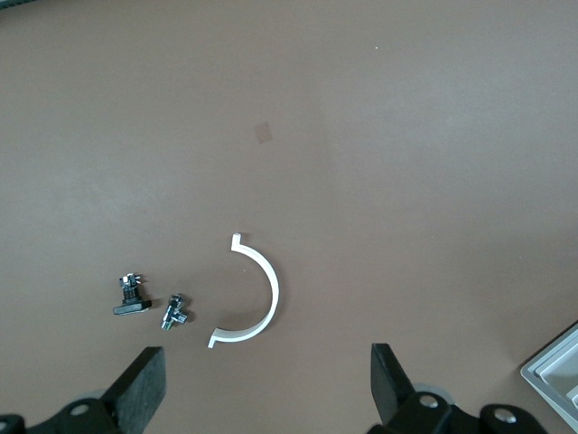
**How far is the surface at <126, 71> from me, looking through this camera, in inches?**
approx. 22 inches

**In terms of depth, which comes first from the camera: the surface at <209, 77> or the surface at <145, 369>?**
the surface at <145, 369>

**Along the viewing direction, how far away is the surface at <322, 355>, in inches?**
approx. 23 inches

